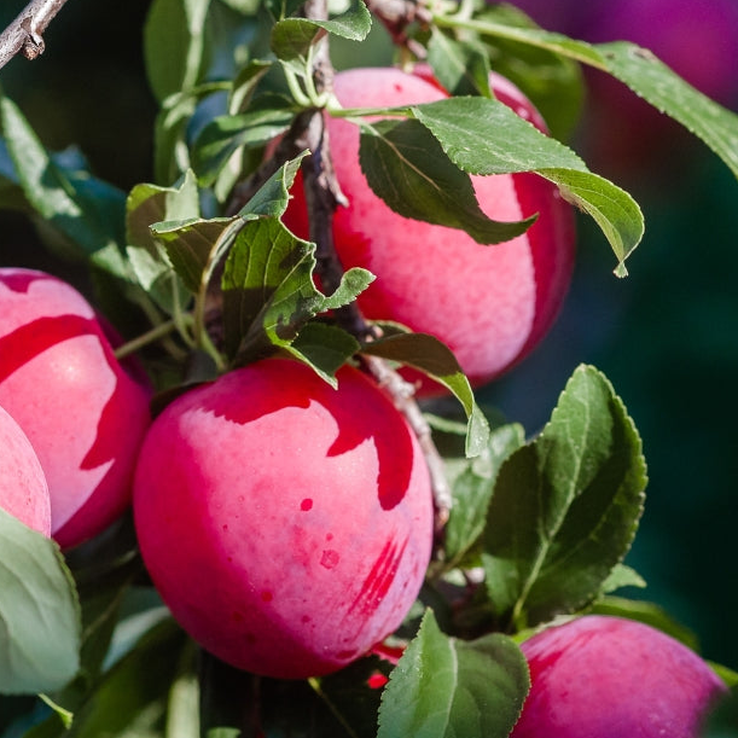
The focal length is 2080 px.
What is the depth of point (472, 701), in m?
0.269
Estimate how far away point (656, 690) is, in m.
0.280
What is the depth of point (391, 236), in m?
0.296
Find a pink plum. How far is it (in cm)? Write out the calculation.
Position in the image: (445, 254)
Edge pixels: (335, 77), (535, 344)
Apparent size = √((535 − 335)² + (344 − 77)²) = 334 px
Real size ≈ 4.8 cm
Depth = focal length × real size ÷ apparent size = 2080 × 4.8 ÷ 334 = 29.9 cm
